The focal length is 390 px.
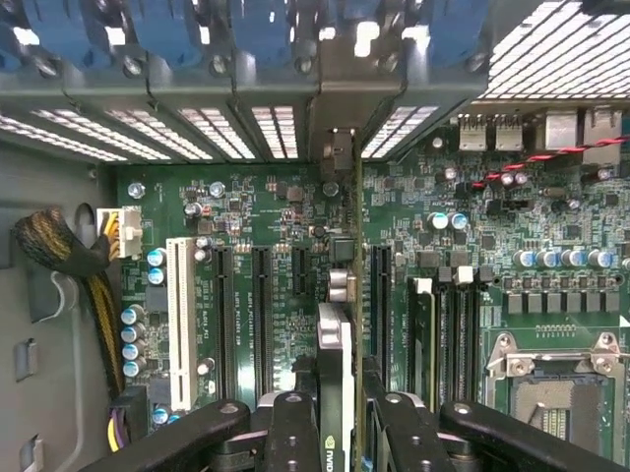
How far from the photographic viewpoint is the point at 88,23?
0.262 ft

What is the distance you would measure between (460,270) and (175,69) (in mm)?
152

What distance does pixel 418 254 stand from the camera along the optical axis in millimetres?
204

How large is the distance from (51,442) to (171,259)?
0.295ft

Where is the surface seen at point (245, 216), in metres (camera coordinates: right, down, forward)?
(-0.036, -0.013, 0.202)

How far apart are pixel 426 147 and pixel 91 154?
160 millimetres

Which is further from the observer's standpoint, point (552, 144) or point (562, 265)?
point (562, 265)

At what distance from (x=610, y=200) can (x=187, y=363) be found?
0.237m

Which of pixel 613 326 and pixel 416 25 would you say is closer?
pixel 416 25

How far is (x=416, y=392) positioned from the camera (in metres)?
0.203

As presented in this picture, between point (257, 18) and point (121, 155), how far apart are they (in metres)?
0.120

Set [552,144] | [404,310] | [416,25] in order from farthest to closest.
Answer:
[404,310]
[552,144]
[416,25]

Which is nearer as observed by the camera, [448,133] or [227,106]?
[227,106]

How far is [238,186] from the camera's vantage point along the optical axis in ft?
0.662

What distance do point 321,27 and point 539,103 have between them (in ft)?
0.411

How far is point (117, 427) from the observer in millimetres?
177

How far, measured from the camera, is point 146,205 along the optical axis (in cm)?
20.1

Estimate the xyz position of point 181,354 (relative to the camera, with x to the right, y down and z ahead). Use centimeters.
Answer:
(-6.6, 5.7, 19.3)

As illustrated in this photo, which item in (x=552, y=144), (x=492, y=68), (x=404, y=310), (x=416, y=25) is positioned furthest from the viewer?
(x=404, y=310)

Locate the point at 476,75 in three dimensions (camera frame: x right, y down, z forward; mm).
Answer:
(40, -41, 94)

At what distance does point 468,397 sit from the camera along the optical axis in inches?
8.10

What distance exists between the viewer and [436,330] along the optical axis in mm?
203

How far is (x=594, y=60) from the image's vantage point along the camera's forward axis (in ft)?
0.420
